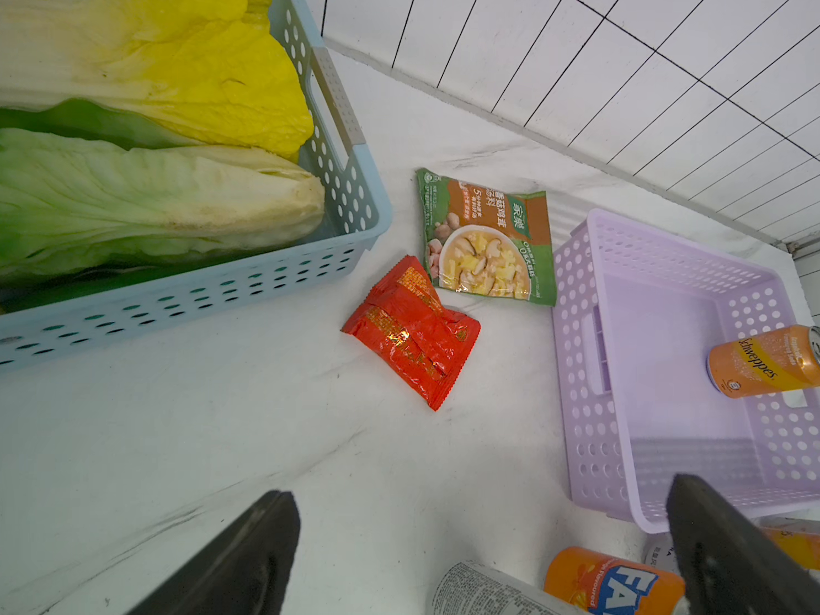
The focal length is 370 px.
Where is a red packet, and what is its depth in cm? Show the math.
Location: (422, 337)
Edges: (372, 288), (462, 366)
Size in pixels = √((462 - 372)² + (366 - 288)²) = 119 px
Physical size ≈ 9.8 cm
Depth = focal length · physical size / size in pixels = 370 · 9.8 / 119 = 30.5 cm
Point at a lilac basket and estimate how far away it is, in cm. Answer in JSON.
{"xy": [654, 298], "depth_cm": 47.9}
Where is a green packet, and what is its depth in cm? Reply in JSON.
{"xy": [489, 252], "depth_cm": 37.2}
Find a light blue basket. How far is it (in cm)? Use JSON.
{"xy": [290, 268], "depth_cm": 24.1}
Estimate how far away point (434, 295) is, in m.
0.318
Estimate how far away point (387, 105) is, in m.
0.391
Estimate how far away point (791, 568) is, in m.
0.061
